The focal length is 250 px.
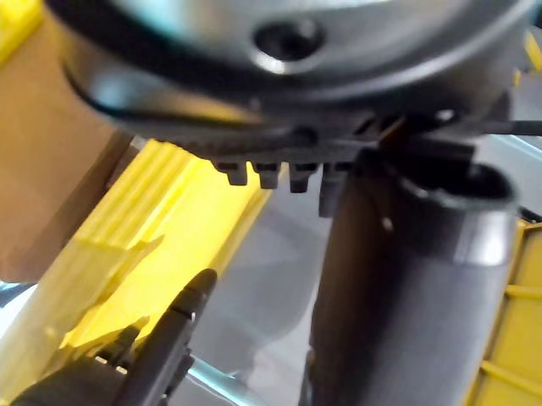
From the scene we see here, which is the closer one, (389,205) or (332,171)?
(389,205)

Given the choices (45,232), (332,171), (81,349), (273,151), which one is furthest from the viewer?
(45,232)

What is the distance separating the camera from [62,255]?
191 mm

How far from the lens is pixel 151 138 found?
0.208ft

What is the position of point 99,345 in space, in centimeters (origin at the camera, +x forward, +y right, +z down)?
(20.3, -14.8, 10.3)

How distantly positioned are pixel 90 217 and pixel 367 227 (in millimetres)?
224

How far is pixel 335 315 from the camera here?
6.1 centimetres

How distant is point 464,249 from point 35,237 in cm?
60.5

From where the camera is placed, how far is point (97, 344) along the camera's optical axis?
0.202 meters

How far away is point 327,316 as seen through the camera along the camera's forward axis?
0.064 meters

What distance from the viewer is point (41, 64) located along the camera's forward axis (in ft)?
1.595

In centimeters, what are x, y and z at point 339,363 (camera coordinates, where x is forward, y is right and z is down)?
(6.0, 1.3, 3.5)

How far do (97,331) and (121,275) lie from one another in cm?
4.8

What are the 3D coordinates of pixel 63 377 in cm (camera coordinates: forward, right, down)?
(14.9, -13.2, 9.6)

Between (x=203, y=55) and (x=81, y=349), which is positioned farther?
(x=81, y=349)

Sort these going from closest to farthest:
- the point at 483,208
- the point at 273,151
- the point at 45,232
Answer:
the point at 483,208, the point at 273,151, the point at 45,232

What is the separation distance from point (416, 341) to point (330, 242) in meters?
0.029

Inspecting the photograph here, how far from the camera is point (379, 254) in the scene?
51mm

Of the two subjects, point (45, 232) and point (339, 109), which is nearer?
point (339, 109)

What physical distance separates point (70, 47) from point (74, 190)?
1.729ft

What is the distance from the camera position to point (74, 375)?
155 mm

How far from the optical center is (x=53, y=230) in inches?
17.65

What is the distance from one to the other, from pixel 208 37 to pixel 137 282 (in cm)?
22.2
